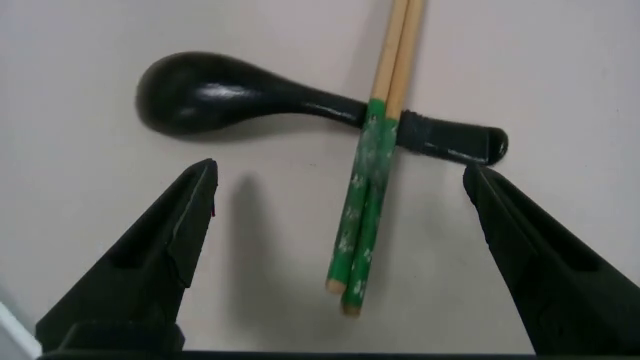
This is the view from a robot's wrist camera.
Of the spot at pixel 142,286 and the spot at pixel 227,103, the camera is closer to the spot at pixel 142,286.
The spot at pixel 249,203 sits 16.3 centimetres from the camera.
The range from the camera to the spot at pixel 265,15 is 19.7 centimetres.
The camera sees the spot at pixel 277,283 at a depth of 15.4 centimetres.
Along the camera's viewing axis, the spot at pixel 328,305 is 15.3 centimetres out.
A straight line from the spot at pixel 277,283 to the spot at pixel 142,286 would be 8.9 centimetres long.
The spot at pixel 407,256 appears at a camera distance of 16.4 centimetres.
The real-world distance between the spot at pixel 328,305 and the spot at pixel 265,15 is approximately 17.0 centimetres.
